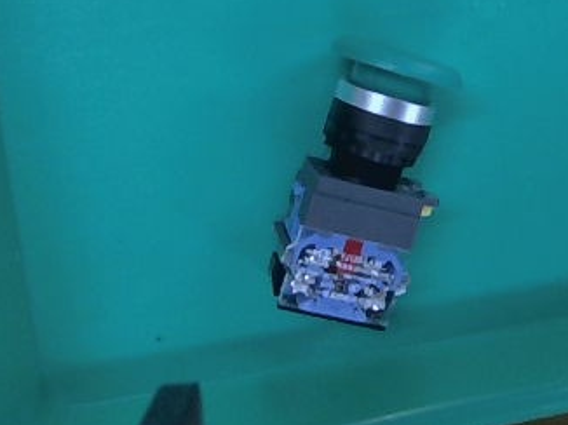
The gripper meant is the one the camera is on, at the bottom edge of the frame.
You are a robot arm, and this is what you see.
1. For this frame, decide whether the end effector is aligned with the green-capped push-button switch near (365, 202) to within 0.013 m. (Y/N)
N
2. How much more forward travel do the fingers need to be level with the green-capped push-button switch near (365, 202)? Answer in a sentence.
The forward distance from the fingertips along the gripper's axis to the green-capped push-button switch near (365, 202) is 0.06 m.
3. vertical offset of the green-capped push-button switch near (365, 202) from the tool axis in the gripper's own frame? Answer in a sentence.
The up/down move of the end effector in its own frame that lines it up with the green-capped push-button switch near (365, 202) is 0.03 m up.
